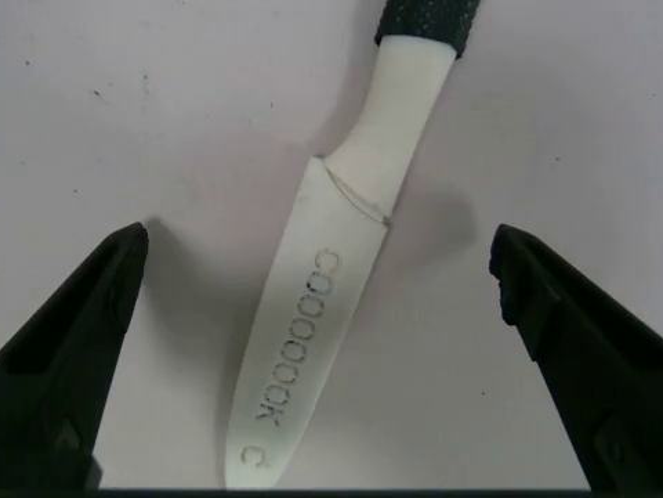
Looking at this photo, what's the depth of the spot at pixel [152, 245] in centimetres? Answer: The spot at pixel [152, 245] lies at roughly 13.1 centimetres from the camera.
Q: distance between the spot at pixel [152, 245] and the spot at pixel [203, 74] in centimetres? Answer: As the crow flies, the spot at pixel [152, 245] to the spot at pixel [203, 74] is 5.2 centimetres.
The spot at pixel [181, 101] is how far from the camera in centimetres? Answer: The spot at pixel [181, 101] sits 12.4 centimetres from the camera.
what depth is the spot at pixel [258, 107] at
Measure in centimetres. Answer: The spot at pixel [258, 107] has a depth from the camera of 12.7 centimetres.
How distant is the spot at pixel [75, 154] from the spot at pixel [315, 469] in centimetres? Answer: The spot at pixel [315, 469] and the spot at pixel [75, 154] are 12.5 centimetres apart.
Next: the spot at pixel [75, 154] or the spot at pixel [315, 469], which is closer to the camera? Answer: Looking at the spot at pixel [75, 154] and the spot at pixel [315, 469], the camera sits closer to the spot at pixel [75, 154].
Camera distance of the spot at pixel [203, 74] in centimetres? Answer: The spot at pixel [203, 74] sits 12.3 centimetres from the camera.
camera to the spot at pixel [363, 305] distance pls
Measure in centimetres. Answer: Judging by eye, the spot at pixel [363, 305] is 14.2 centimetres from the camera.
